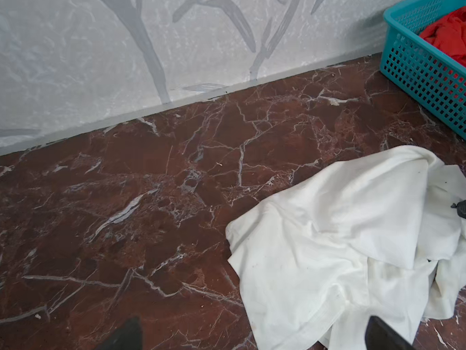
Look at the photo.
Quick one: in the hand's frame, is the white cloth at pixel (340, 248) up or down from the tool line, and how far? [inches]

4.5 down

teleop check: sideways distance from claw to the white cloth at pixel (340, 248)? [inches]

4.9 to the right

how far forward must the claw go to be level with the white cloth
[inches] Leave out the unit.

7.7

